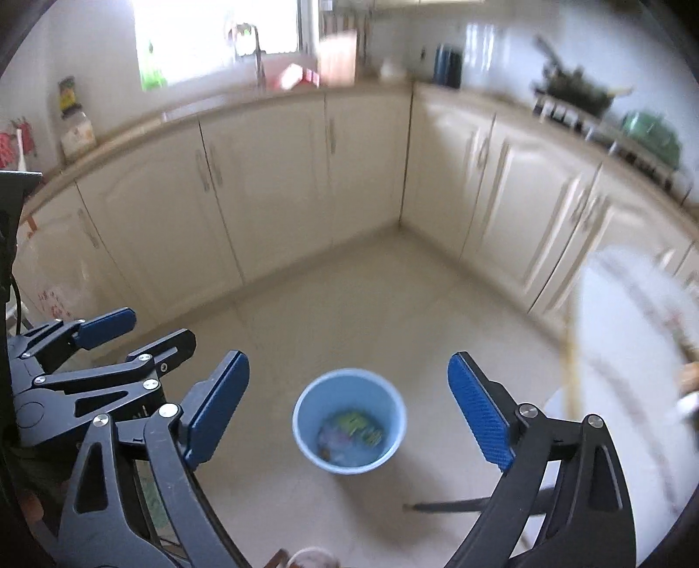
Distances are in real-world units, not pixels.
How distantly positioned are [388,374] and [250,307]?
55.8 centimetres

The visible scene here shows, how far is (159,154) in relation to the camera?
54.9 cm

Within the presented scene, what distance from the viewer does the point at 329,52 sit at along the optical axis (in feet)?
2.73

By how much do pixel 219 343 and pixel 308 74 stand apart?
42.06 inches

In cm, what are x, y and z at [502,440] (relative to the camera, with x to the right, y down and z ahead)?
(4.7, 4.8, 6.1)

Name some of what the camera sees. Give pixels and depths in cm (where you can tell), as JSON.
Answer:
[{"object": "white table", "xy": [624, 349]}, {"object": "bin", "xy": [349, 468]}, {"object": "trash", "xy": [351, 430], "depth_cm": 62.2}]

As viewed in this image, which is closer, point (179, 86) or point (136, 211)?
point (136, 211)

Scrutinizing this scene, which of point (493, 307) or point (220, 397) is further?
point (493, 307)

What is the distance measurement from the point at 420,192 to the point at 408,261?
31.3 cm

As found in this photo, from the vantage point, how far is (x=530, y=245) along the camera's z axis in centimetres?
76.9

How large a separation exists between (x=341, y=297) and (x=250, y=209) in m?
0.46

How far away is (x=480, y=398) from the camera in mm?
80

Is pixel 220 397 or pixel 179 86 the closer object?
pixel 220 397

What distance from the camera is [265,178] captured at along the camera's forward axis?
0.81 meters

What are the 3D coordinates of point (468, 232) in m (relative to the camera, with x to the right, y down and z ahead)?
(0.492, -0.197, 1.000)

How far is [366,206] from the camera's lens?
115.0 centimetres

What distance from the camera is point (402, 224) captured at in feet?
4.39

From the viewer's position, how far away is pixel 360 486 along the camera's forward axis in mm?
549
